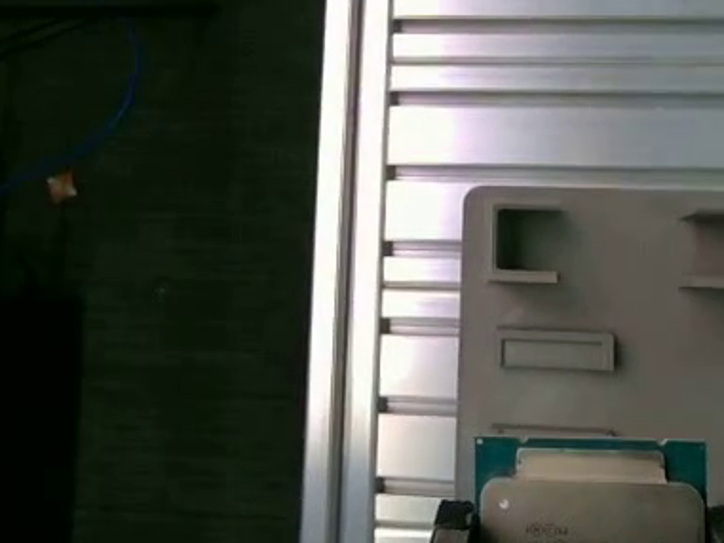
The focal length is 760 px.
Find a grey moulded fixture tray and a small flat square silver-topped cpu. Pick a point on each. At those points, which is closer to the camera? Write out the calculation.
Grey moulded fixture tray: pixel (677, 337), depth: about 37.6 cm
Small flat square silver-topped cpu: pixel (593, 542), depth: about 15.6 cm
Depths: 15.6 < 37.6
Closer to the camera: small flat square silver-topped cpu
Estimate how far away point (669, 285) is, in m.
0.377
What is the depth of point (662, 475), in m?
0.162
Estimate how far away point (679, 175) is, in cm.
38.4
